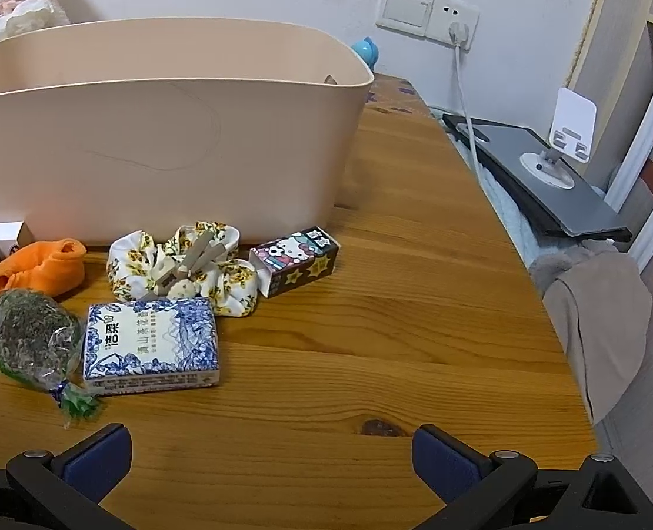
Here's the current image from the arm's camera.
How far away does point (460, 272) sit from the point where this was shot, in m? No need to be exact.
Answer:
0.32 m
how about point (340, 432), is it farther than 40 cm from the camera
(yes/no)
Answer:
no
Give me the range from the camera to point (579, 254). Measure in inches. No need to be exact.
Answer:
20 in
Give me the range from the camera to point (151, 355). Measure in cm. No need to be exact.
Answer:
18 cm
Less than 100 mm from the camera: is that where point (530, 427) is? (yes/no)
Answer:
no
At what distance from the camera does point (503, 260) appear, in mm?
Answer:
343 mm
